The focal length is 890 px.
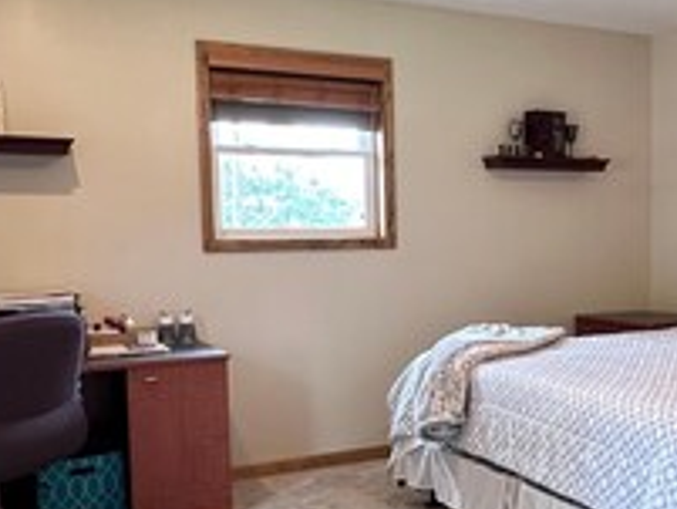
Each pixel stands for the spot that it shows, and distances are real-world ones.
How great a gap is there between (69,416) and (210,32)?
2001 mm

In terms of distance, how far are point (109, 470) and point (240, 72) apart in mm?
1948

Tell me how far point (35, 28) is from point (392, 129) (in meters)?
1.69

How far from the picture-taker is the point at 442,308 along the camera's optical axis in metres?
4.89

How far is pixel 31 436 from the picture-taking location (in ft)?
10.5

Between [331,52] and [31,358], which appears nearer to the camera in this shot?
[31,358]

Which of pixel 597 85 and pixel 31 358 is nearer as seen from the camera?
pixel 31 358

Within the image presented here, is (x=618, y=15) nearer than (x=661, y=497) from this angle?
No

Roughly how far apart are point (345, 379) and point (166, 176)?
52.9 inches

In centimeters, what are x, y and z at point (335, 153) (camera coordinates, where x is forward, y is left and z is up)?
(475, -2, 52)

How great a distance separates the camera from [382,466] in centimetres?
458

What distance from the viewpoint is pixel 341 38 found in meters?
4.65

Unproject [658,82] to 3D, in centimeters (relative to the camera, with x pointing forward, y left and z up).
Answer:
(528, -199, 106)

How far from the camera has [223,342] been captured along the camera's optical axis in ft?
14.7

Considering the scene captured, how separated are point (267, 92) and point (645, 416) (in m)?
2.74

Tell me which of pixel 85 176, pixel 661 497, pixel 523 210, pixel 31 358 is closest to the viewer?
pixel 661 497

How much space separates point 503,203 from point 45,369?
108 inches

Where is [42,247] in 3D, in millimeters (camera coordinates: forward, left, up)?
(4200, 1255, 16)

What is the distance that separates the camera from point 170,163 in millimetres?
4386

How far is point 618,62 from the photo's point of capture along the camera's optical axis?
527cm

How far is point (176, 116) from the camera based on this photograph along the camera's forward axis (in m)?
4.40

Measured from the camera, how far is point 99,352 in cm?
389

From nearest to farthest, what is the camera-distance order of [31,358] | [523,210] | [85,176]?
[31,358] < [85,176] < [523,210]
